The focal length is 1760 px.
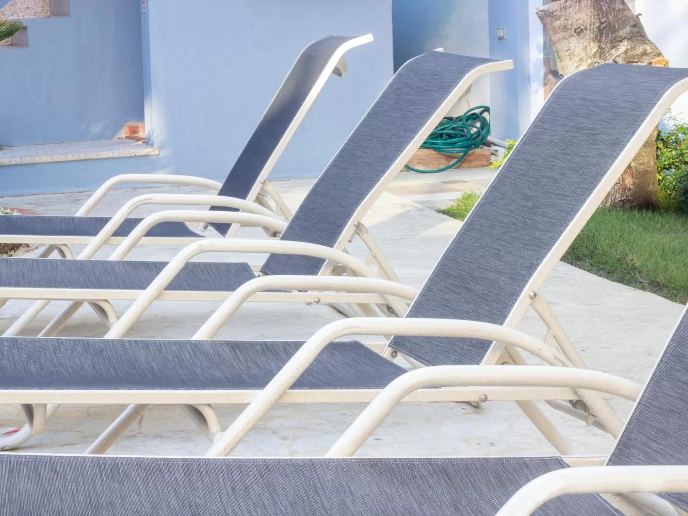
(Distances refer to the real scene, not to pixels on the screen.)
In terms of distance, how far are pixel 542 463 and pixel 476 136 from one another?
43.5 feet

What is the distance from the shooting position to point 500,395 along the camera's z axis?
11.4 feet

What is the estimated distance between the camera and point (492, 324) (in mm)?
3744

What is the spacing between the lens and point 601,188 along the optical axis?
4171 mm

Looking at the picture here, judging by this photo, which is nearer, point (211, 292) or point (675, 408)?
point (675, 408)

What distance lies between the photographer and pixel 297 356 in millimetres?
3385

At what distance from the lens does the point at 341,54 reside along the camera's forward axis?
7670 millimetres

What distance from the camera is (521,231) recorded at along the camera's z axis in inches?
175

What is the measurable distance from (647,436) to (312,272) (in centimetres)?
288

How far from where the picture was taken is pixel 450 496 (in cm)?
291

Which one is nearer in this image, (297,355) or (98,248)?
(297,355)

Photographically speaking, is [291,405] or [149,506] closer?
[149,506]

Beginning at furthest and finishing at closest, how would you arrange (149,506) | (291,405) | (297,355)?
(291,405), (297,355), (149,506)

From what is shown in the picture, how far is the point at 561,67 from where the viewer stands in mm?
10906

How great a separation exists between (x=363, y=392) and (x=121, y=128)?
1303cm

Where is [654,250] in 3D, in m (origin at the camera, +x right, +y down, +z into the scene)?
(1.53, -0.03, 8.67)

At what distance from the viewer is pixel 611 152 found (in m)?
4.24

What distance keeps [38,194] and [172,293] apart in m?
9.22

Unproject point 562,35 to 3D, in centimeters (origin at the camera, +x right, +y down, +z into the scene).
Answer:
(133, -136, 1074)

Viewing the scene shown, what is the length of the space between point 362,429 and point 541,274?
4.41 feet

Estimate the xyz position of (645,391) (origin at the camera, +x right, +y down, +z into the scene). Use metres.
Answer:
(0.55, 0.25, 3.23)

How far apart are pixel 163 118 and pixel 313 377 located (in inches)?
439

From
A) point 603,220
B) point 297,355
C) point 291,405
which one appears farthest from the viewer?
point 603,220
